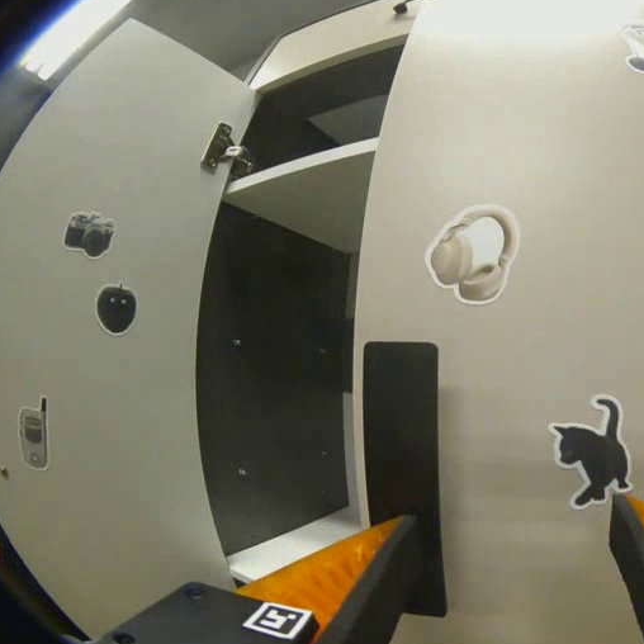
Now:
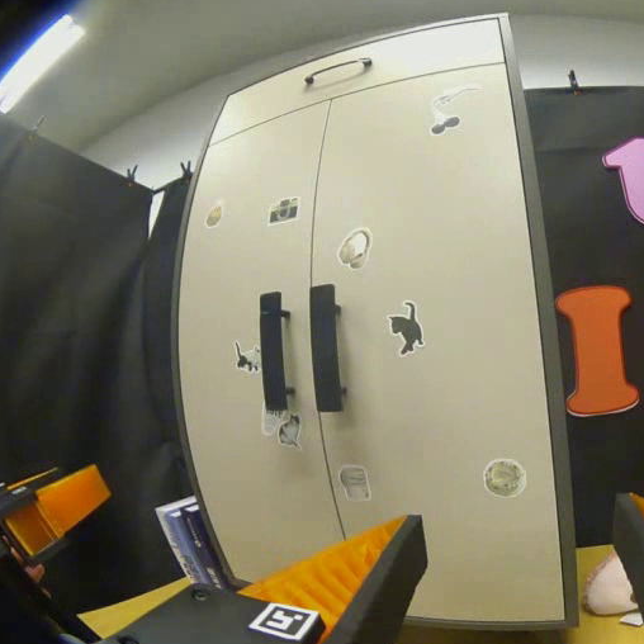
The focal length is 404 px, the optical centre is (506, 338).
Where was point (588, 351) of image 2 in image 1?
out of view
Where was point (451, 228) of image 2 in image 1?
out of view
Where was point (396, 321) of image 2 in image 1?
[580, 430]
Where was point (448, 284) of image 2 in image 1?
out of view
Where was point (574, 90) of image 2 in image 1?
out of view
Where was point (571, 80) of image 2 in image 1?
out of view
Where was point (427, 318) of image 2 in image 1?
out of view
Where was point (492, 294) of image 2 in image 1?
out of view
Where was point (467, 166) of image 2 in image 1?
out of view
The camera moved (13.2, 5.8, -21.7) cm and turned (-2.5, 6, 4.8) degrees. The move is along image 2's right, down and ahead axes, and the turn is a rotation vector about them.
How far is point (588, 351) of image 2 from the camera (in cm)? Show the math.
In image 1: out of view, so can't triangulate
Estimated depth ≈ 82.1 cm
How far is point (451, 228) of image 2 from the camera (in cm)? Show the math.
In image 1: out of view, so can't triangulate
Estimated depth ≈ 40.6 cm
